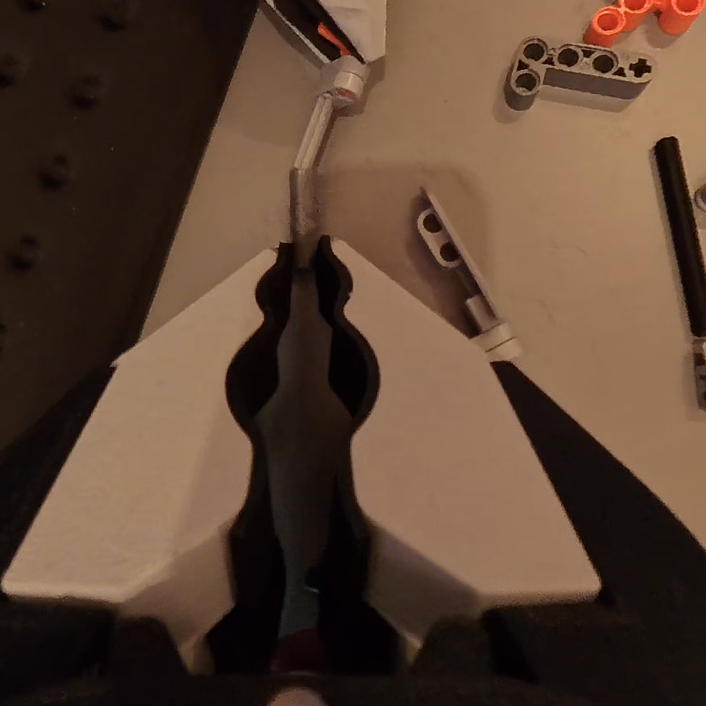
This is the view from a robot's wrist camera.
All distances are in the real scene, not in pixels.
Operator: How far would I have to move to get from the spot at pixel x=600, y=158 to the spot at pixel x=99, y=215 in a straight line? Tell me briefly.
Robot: Roughly 12.3 cm.
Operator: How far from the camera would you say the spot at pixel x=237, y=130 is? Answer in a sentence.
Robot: I'd say 15.9 cm.
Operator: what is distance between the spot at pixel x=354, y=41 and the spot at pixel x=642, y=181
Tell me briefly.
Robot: About 7.7 cm.
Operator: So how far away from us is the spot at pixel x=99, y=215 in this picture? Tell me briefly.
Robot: Somewhere near 14.0 cm.
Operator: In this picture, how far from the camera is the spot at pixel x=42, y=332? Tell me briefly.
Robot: 13.8 cm from the camera.
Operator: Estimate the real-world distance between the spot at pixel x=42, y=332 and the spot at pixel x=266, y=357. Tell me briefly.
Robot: Approximately 6.8 cm.
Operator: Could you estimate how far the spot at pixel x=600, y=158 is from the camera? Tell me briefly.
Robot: Roughly 15.2 cm.
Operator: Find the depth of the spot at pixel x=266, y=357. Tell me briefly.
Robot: Maybe 10.3 cm.
